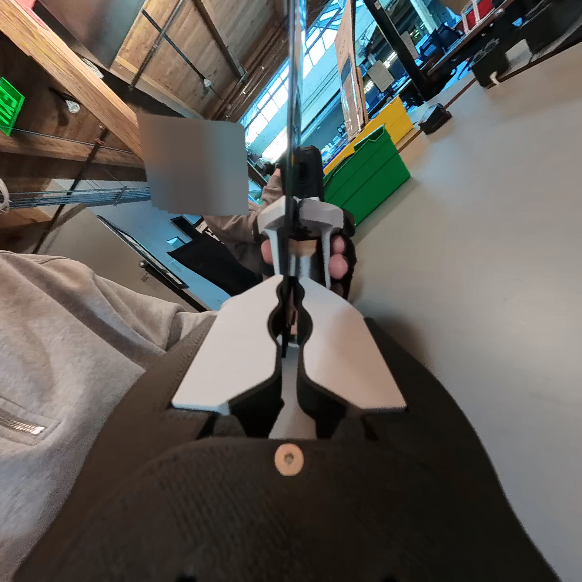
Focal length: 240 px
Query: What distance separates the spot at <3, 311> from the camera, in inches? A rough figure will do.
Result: around 10 inches
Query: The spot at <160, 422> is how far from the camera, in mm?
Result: around 60 millimetres
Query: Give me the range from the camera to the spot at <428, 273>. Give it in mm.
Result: around 220 millimetres
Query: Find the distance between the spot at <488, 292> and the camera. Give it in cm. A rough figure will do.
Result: around 16 centimetres
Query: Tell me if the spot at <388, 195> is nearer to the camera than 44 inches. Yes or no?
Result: yes
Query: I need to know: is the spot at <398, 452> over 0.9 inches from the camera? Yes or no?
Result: yes
